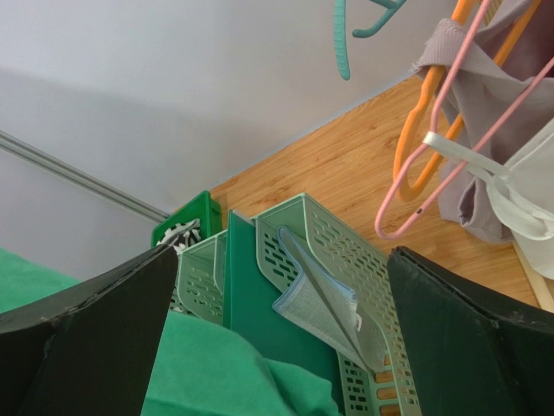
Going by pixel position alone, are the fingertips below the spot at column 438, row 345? No.
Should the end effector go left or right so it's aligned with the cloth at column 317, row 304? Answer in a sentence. It's right for the cloth at column 317, row 304.
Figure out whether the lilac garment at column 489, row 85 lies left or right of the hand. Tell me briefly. right
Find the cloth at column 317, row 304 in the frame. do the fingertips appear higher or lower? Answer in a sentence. In the frame, the fingertips appear higher than the cloth at column 317, row 304.
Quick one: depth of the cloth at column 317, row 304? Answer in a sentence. I'd estimate 48.7 centimetres.
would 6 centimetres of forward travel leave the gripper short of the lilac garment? yes
